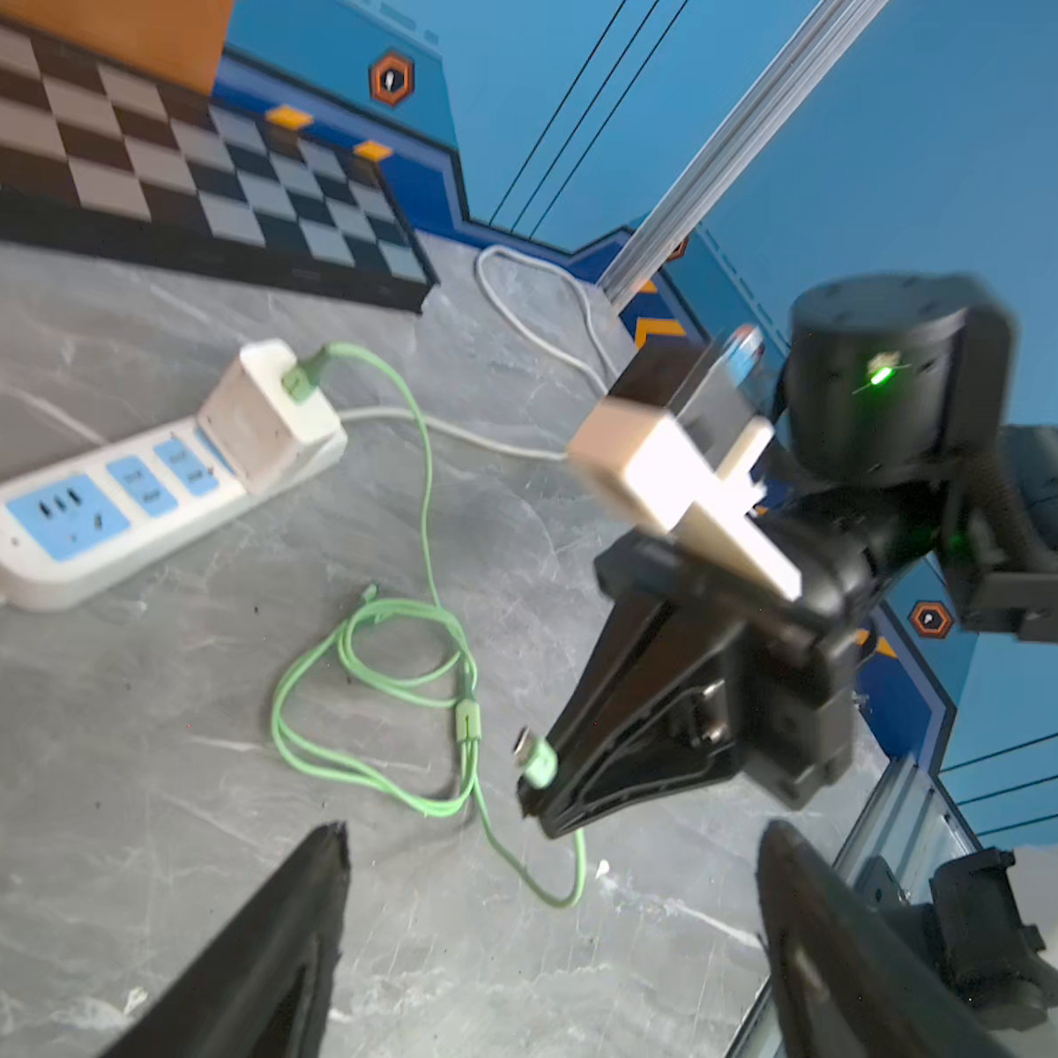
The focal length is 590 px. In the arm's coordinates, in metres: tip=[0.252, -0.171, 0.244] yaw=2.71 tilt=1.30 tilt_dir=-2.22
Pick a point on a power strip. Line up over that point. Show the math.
Power strip: pixel (77, 523)
Spot straight below the gripper: (185, 1008)
Error right in the image ≈ -0.114 m
Error up in the image ≈ 0.154 m
Image right, in the arm's axes = (cos(yaw), sin(yaw)) = (cos(2.71), sin(2.71)) = (-0.908, 0.418)
Image up, in the arm's axes = (-sin(yaw), cos(yaw)) = (-0.418, -0.908)
Move = error right × image right + error up × image up = -0.114 × (-0.908, 0.418) + 0.154 × (-0.418, -0.908) = (0.039, -0.187) m
Target = tip + move = (0.252, -0.171) + (0.039, -0.187) = (0.291, -0.358) m
Distance to move = √(0.039² + (-0.187)²) = 0.191 m
Lined up before the move (within 0.02 m)? 0.191 ≥ 0.02, so no
